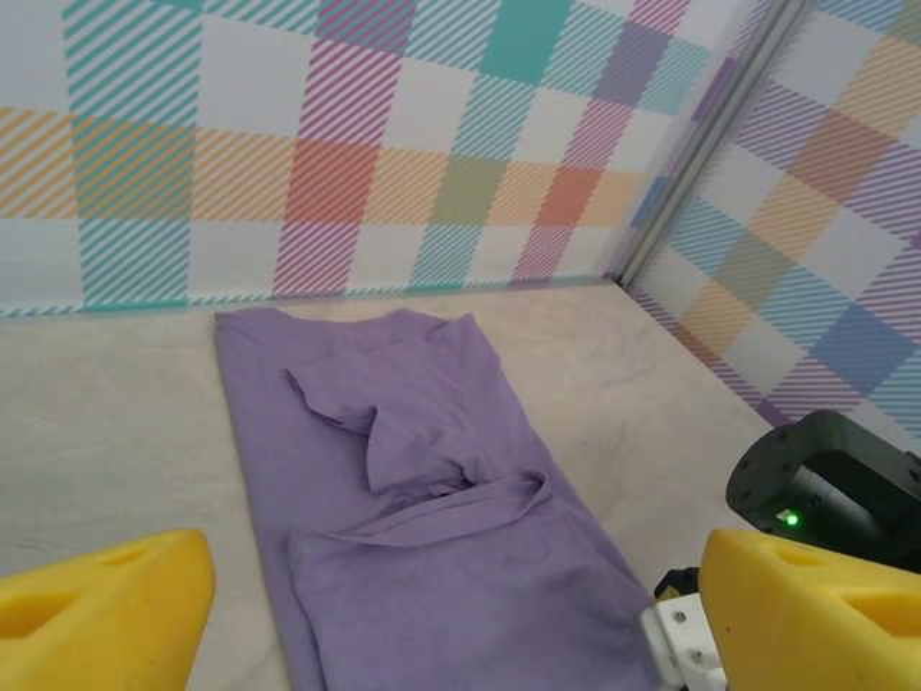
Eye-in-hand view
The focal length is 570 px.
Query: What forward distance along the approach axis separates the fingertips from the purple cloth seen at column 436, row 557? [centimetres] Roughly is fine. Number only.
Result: 24
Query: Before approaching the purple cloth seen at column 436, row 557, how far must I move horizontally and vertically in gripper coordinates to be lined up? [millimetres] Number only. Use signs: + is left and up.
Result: +12, -254
